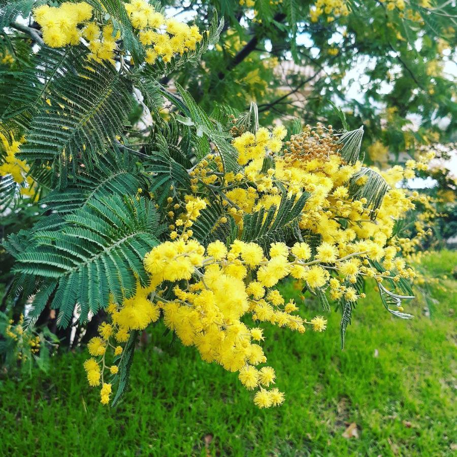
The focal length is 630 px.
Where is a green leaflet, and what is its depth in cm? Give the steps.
Pixel: (91, 254)
Edge pixels: (23, 277), (157, 219)
Apparent size = sqrt((157 - 23)**2 + (277 - 219)**2) = 146 px
Real size ~ 9.4 cm
Depth = focal length * real size / apparent size = 630 * 9.4 / 146 = 40.6 cm
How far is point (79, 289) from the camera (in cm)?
39.0
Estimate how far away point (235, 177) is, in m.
0.49
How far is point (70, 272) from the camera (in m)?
0.39
